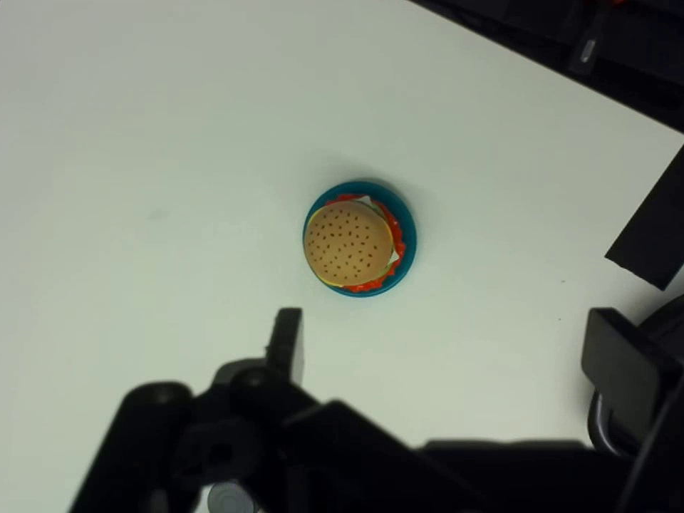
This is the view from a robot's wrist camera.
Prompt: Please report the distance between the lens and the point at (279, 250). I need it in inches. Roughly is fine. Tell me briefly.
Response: Seen from the camera, the point at (279, 250) lies at a depth of 19 inches.

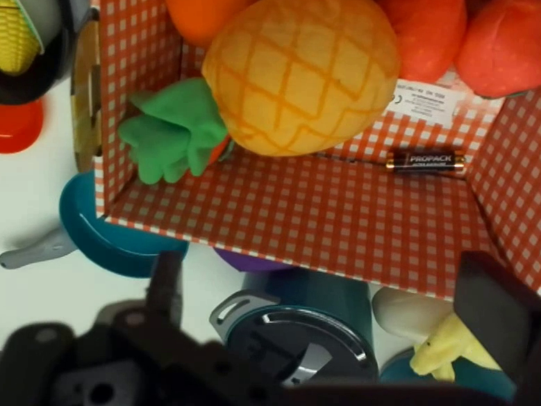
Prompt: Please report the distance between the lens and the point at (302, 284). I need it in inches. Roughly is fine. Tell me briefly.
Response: Seen from the camera, the point at (302, 284) lies at a depth of 15 inches.

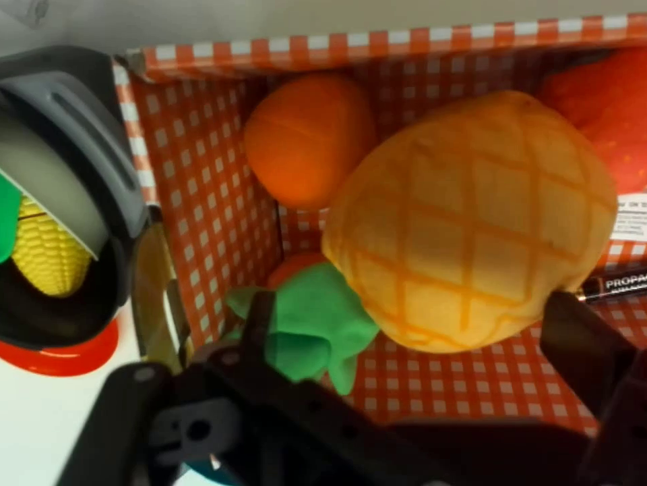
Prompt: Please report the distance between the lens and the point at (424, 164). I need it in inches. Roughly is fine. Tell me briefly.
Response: Seen from the camera, the point at (424, 164) lies at a depth of 6 inches.

